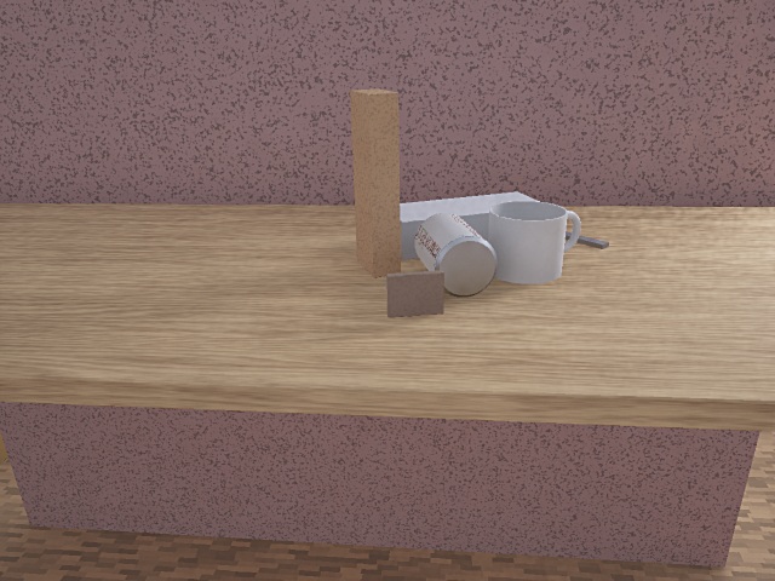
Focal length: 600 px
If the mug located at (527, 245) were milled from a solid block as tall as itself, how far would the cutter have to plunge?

3.0 in

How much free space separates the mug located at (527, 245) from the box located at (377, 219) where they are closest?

4.4 in

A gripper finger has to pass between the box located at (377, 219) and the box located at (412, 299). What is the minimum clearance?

4.4 in

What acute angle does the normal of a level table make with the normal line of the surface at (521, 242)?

90 deg

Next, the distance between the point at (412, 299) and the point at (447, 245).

3.0 in

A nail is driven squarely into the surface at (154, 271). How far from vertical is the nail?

0 deg

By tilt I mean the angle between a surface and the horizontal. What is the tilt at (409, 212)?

0 deg

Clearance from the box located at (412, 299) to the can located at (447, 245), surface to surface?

1.1 in

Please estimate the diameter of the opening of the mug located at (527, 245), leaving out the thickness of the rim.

3.6 in

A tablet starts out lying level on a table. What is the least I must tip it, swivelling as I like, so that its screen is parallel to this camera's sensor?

67 deg

